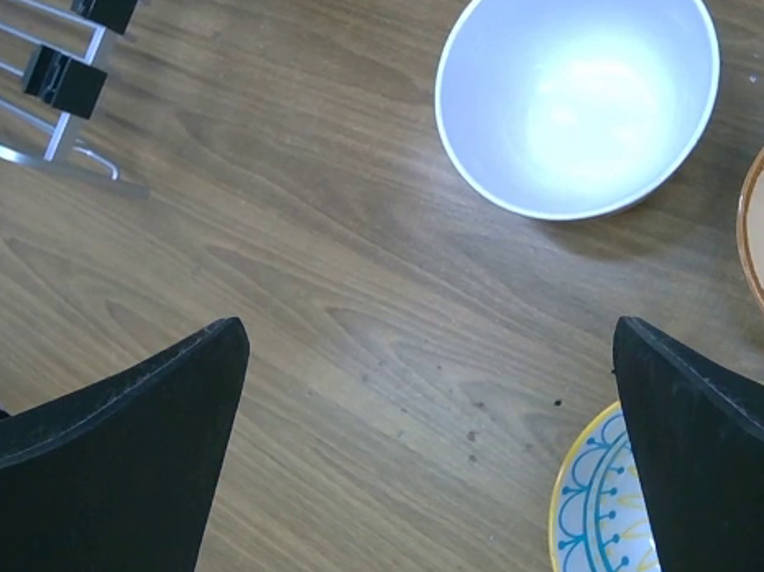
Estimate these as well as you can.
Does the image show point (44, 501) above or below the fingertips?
Below
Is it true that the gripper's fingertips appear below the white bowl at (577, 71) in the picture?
Yes
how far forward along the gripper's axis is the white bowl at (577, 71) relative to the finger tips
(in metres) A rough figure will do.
Around 0.19 metres
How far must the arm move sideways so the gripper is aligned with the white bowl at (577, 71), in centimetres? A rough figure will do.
7 centimetres to the right
